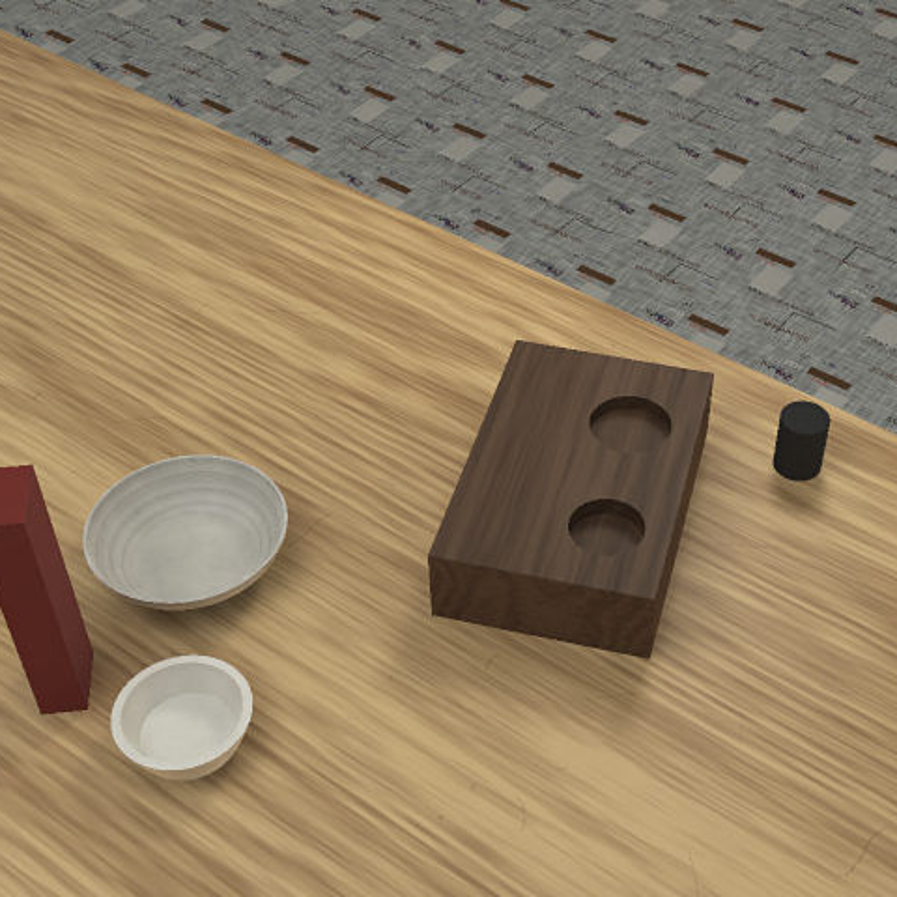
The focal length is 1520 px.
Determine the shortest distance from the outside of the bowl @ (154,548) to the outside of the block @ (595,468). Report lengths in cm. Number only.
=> 9.2
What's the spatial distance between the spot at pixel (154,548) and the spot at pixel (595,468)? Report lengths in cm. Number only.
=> 27.1
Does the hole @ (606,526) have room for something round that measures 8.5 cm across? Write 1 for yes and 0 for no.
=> 0
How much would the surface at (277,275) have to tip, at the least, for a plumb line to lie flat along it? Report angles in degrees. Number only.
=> 90
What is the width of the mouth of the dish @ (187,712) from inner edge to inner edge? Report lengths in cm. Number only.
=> 6.4
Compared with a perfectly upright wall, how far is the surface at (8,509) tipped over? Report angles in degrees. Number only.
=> 90
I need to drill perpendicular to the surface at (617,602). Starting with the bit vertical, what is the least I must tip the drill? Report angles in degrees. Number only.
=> 89
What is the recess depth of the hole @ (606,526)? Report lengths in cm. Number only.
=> 1.3
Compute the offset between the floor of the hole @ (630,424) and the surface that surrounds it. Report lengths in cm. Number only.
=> 1.1
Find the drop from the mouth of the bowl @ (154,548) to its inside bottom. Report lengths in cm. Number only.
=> 2.8
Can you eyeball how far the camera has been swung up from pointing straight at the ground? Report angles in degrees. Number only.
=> 46
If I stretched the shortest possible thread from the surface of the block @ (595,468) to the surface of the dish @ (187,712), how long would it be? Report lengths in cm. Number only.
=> 11.6
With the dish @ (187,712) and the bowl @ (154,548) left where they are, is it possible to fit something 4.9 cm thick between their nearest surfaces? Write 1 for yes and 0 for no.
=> 0
